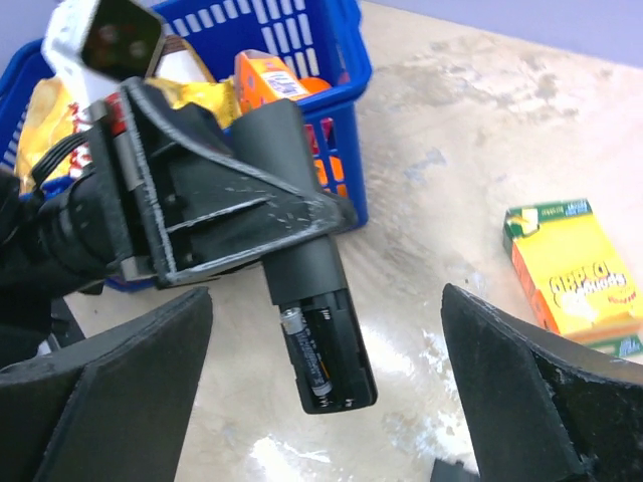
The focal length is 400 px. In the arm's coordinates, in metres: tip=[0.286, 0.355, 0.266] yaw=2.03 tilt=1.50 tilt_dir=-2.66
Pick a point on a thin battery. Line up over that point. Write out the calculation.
Thin battery: at (293, 321)
Where the gripper would land: (348, 334)
Offset right in the picture ~ -0.023 m
Offset up in the picture ~ 0.003 m
Picture right, in the arm's axes = (cos(yaw), sin(yaw)) = (cos(2.03), sin(2.03)) = (-0.443, 0.896)
Picture up, in the arm's axes = (-sin(yaw), cos(yaw)) = (-0.896, -0.443)
Move = offset right * picture right + offset up * picture up = -0.023 * (-0.443, 0.896) + 0.003 * (-0.896, -0.443) = (0.008, -0.022) m
New position = tip + move = (0.286, 0.355) + (0.008, -0.022) = (0.294, 0.333) m
Length of the move = sqrt(0.008**2 + (-0.022)**2) = 0.023 m
Lined up already (within 0.02 m)? 0.023 >= 0.02, so no
